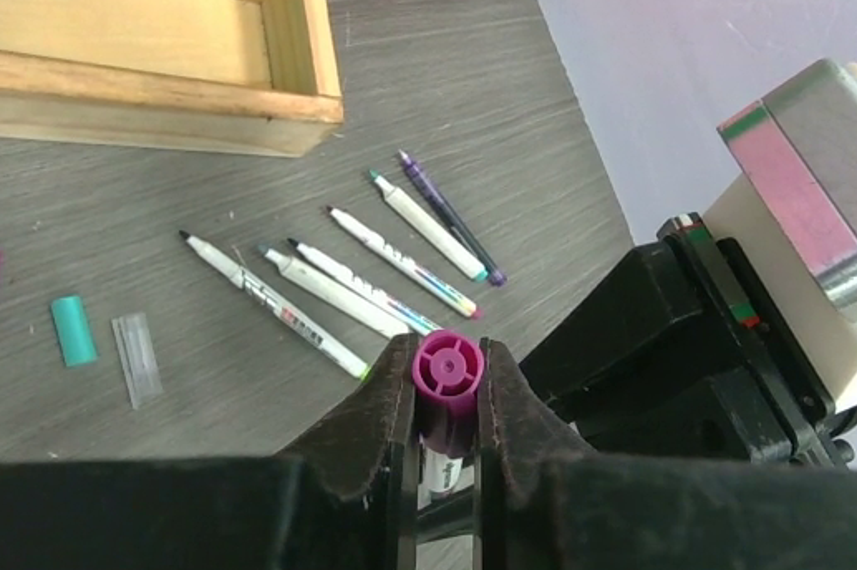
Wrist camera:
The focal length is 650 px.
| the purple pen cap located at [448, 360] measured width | 1.0 cm. |
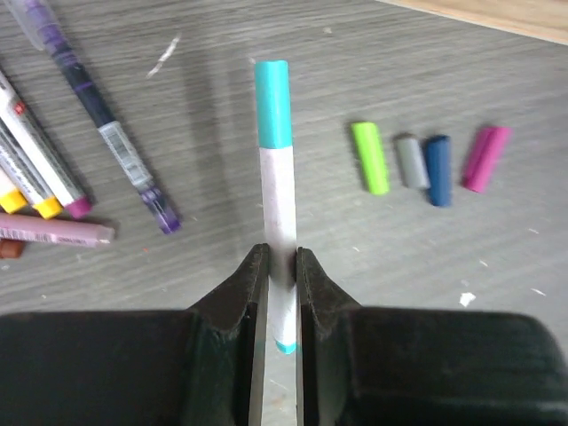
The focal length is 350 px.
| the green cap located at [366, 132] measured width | 1.2 cm. |
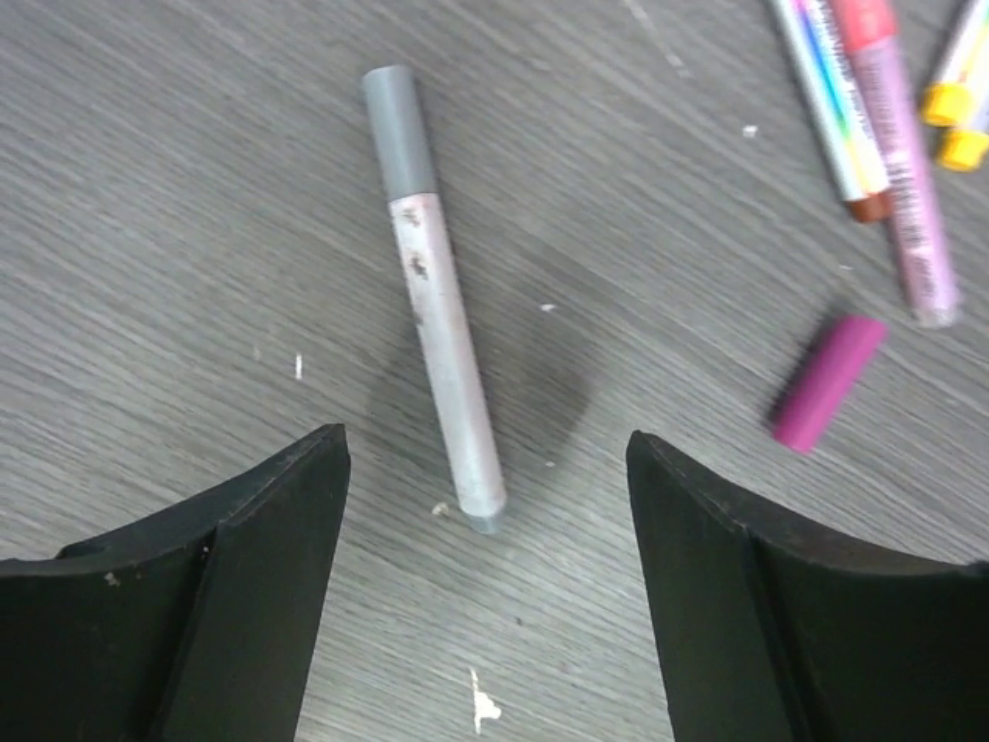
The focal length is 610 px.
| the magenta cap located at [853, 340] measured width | 1.2 cm. |
